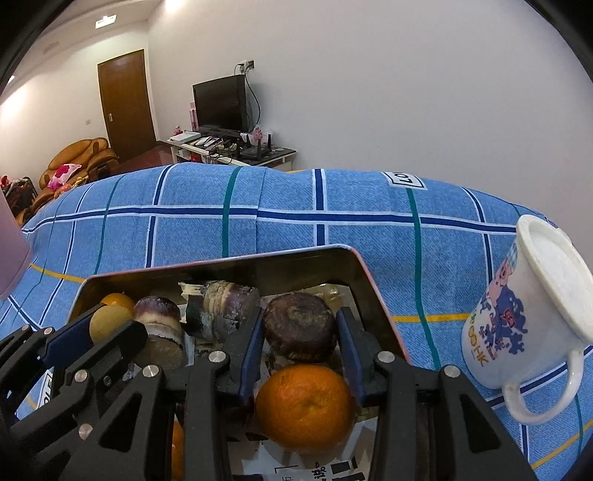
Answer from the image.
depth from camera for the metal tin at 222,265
13.4 cm
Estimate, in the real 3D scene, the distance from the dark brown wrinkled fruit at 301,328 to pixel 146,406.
7.5 cm
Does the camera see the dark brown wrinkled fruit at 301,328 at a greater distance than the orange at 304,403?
yes
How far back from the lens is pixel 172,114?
240.4 cm
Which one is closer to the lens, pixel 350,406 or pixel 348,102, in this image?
pixel 350,406
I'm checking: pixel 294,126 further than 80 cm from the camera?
yes
